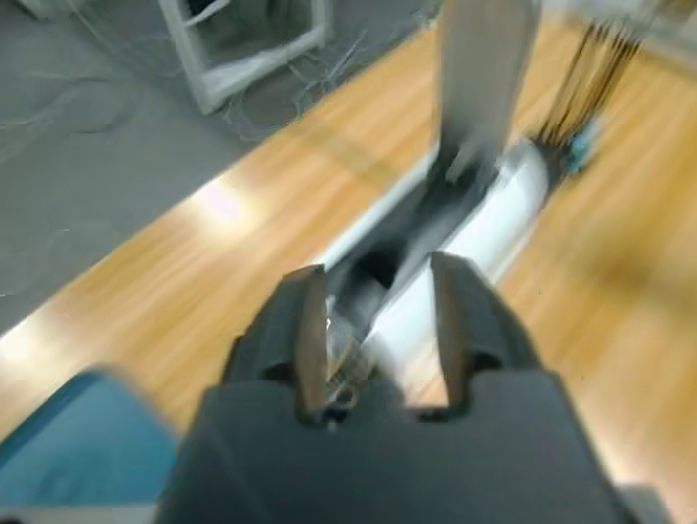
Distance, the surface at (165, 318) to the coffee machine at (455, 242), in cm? 37.2 cm
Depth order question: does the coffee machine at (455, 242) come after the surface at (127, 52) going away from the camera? no
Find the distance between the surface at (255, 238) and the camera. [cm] 54.0 cm
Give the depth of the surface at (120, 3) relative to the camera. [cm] 238.6 cm
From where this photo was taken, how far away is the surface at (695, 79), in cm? 69.9 cm
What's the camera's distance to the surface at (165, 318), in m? 0.483 m
